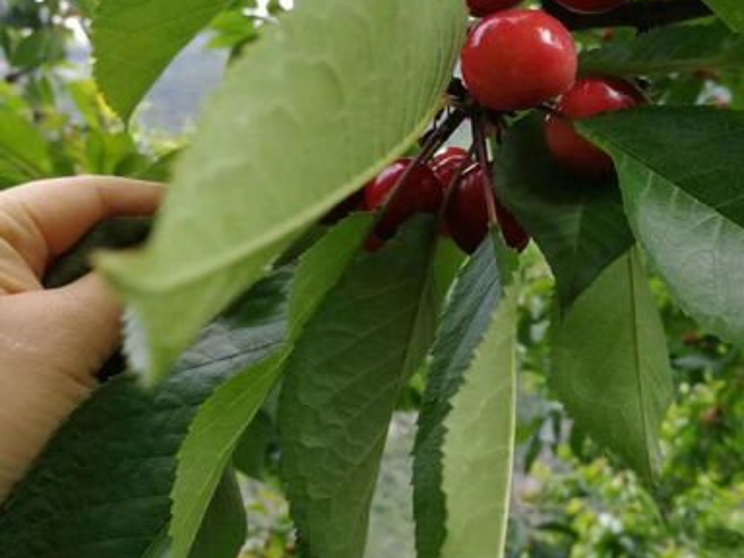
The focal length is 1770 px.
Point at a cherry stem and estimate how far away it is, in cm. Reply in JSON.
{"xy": [421, 159], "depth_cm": 37.8}
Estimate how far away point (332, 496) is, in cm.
34.9
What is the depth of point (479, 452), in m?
0.304
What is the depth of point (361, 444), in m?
0.351
